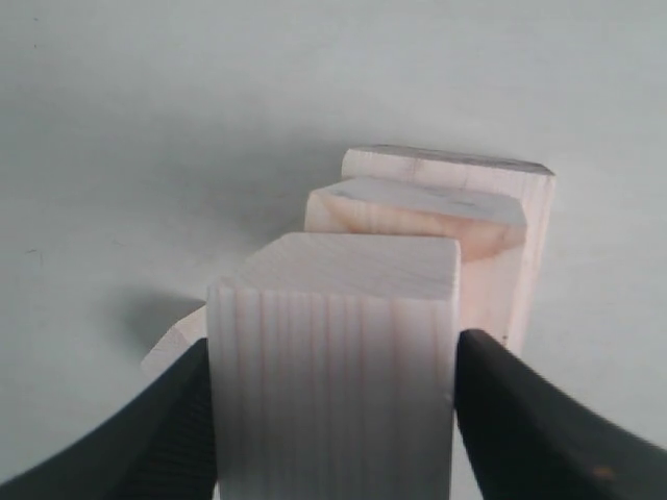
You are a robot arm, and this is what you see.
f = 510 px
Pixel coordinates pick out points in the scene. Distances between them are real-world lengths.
Now find how far the spot at pixel column 55, row 244 is from the spot at pixel column 265, row 122.
roughly 0.181 m

i need the depth for the spot at pixel column 55, row 244
roughly 0.362 m

what is distance between the spot at pixel column 572, row 76 and the spot at pixel column 165, row 419
roughly 0.241 m

